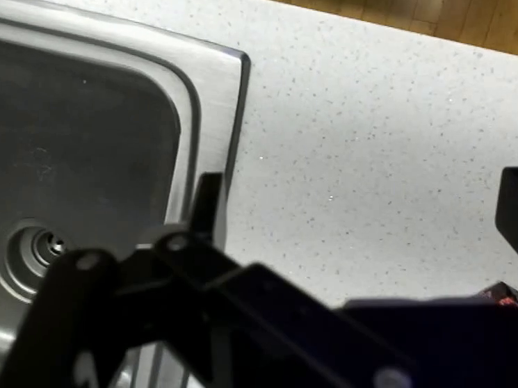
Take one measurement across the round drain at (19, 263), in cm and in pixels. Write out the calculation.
Actual span ~ 9.1 cm
Opposite edges: (3, 285), (47, 227)
Apparent span = sqrt((47 - 3)**2 + (285 - 227)**2) = 73 px
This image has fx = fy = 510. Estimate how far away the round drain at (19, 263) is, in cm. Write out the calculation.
Distance = focal length * actual span / apparent span = 510 * 9.1 / 73 = 63.6 cm
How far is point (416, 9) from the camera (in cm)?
120.3
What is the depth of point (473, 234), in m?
0.412
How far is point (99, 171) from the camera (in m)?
0.580
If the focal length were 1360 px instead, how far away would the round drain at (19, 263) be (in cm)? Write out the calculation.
Distance = focal length * actual span / apparent span = 1360 * 9.1 / 73 = 169.5 cm
